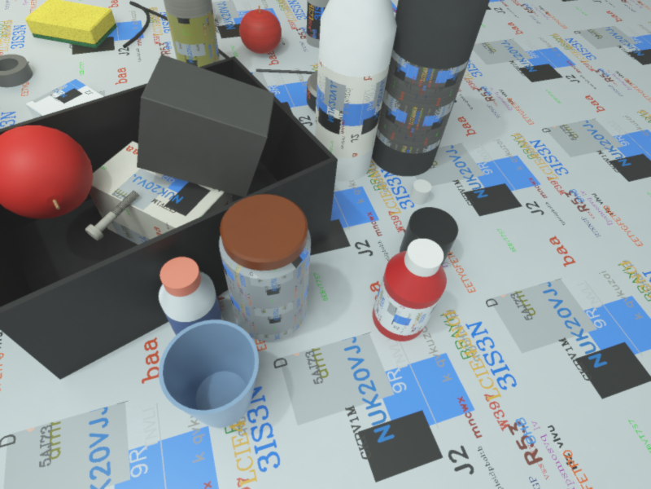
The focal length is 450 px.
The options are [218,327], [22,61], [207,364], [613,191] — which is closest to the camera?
[218,327]

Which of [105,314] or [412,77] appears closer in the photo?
[105,314]

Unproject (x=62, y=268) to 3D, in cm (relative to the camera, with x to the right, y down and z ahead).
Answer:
(-27.6, 2.5, 46.6)

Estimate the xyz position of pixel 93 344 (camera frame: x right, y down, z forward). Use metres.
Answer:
(-0.205, 0.088, 0.395)

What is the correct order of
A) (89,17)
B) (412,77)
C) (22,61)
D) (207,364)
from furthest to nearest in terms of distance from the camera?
(89,17) → (22,61) → (412,77) → (207,364)

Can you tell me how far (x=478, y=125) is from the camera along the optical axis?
2.151ft

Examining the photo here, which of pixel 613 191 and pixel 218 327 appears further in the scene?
pixel 613 191

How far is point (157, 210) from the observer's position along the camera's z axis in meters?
0.421

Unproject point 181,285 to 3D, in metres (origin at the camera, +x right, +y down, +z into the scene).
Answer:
(-0.113, 0.032, 0.350)

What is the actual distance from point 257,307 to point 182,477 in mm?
148

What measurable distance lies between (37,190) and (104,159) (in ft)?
0.452

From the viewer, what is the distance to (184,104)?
367 millimetres

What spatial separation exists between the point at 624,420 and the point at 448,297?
191mm

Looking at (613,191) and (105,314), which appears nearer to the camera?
(105,314)

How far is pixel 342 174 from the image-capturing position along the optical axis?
1.841ft

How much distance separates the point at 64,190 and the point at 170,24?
31.0cm

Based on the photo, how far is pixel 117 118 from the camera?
0.474 metres

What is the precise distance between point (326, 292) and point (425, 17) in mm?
287

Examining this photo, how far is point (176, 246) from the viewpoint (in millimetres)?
370

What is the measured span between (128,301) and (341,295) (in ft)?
0.676

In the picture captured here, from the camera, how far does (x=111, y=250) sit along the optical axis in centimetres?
48.3

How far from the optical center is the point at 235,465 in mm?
369

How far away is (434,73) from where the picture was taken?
463 millimetres
